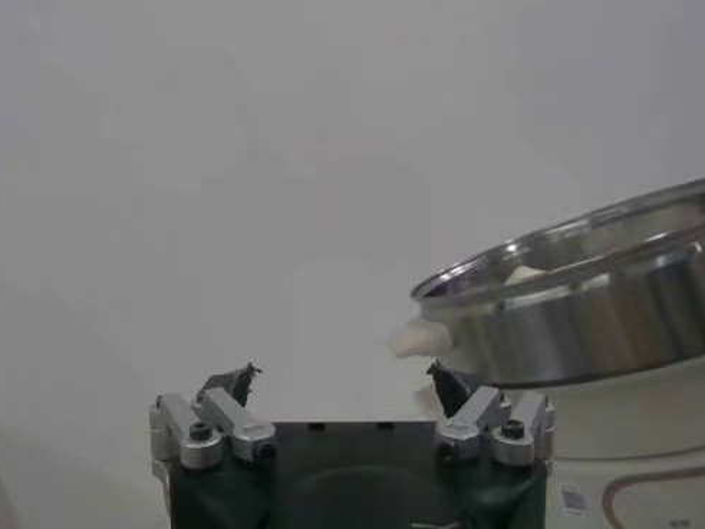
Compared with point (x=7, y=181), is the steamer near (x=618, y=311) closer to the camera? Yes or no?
Yes.

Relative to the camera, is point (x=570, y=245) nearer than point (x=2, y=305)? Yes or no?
Yes.

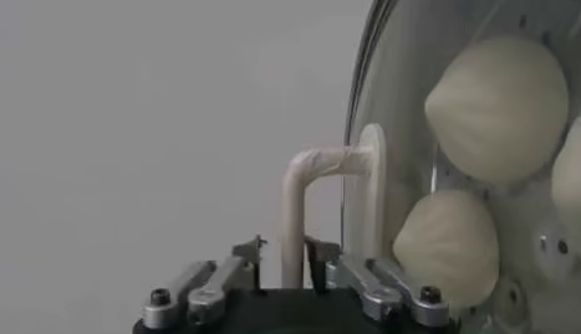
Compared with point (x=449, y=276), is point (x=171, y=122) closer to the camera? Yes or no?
No.

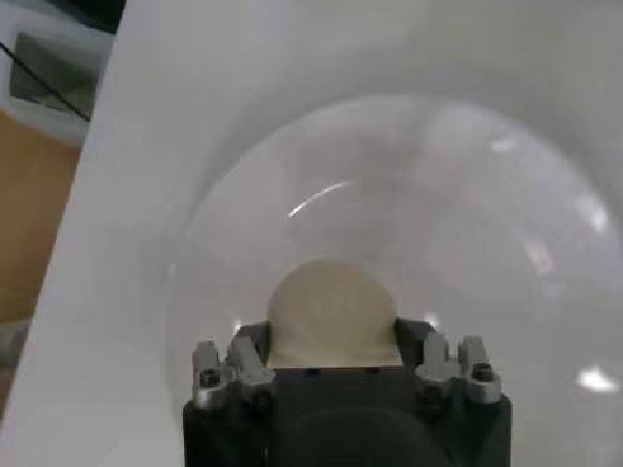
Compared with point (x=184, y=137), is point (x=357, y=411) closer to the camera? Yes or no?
Yes.

